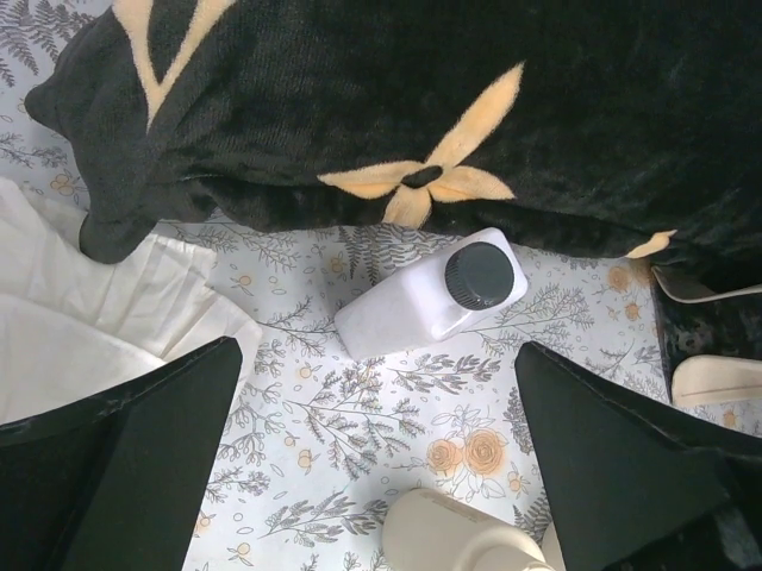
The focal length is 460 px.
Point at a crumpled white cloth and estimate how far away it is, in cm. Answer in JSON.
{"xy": [83, 309], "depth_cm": 29.0}
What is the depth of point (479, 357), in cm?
43.3
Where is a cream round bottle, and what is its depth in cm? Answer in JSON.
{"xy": [453, 538], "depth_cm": 28.3}
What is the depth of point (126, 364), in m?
0.294
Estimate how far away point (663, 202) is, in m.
0.360
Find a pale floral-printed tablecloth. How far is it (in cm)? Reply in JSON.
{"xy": [298, 416], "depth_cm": 36.9}
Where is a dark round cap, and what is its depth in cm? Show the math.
Location: (480, 276)
Endpoints: (464, 246), (493, 305)
Size in the image = √((493 - 464)² + (305 - 246)²) = 66 px
Actual size ≈ 3.4 cm
Depth = focal length · actual size / size in the image = 460 · 3.4 / 66 = 23.7 cm
